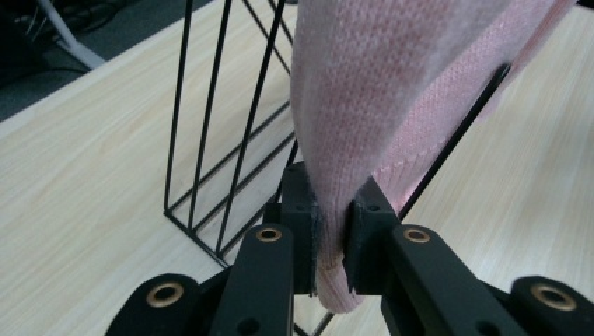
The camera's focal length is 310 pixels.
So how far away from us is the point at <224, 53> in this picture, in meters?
0.386 meters
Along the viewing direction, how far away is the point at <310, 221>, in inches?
3.1 inches
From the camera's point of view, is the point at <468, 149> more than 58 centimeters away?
nope
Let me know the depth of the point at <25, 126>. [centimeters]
31.9 centimeters
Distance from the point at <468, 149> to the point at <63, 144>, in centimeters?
41.2 centimeters
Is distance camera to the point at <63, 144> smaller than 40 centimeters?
yep
